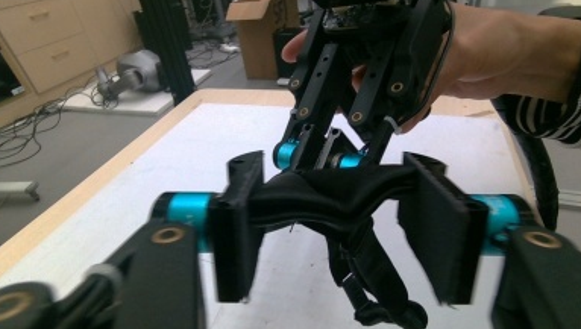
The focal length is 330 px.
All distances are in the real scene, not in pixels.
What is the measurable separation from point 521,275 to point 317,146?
124 millimetres

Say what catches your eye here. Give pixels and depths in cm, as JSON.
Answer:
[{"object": "strap", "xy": [381, 299], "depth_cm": 12.8}]

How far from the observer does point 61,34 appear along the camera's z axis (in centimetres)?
248.3

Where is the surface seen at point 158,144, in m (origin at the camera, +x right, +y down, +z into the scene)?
(-0.206, -0.031, 0.519)

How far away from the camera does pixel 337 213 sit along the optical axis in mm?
84

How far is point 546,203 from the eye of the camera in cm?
30.6

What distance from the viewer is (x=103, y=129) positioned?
204.4cm

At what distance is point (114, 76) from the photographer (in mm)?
2488

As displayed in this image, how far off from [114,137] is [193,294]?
2.152 metres

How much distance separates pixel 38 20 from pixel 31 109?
630 millimetres

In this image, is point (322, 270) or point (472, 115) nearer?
point (322, 270)

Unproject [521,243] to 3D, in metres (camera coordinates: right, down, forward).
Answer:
(0.045, 0.016, 0.063)

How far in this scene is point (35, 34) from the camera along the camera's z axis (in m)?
2.333

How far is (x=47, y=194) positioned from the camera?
1.560 metres

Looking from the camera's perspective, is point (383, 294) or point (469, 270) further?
point (383, 294)

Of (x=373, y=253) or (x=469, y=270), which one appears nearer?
(x=469, y=270)

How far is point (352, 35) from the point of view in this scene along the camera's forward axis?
0.572ft

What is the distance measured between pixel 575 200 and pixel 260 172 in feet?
4.928
